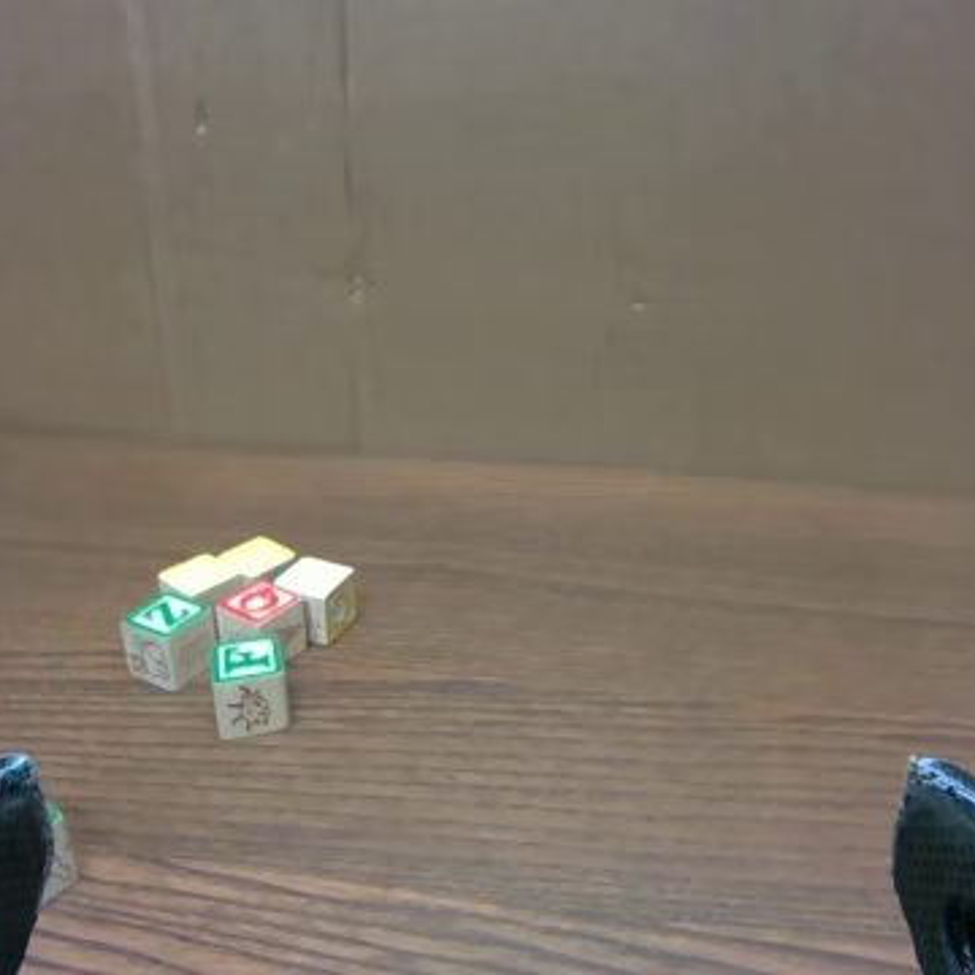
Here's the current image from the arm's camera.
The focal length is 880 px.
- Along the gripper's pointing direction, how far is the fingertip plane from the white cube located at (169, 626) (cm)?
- 26.4cm
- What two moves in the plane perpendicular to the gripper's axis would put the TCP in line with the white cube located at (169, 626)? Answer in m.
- 0.137m to the left and 0.154m down
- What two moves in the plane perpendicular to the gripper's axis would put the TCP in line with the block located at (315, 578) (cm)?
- 7.8cm to the left and 15.4cm down
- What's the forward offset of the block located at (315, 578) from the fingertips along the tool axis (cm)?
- 30.9cm
